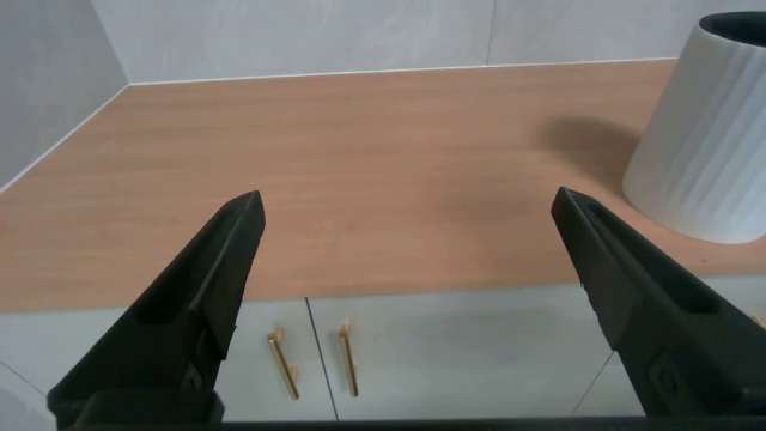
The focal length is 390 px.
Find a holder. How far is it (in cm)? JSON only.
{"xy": [706, 120], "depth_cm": 38.5}
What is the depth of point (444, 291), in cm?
40.5
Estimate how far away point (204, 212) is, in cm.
50.0
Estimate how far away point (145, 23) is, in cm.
76.9
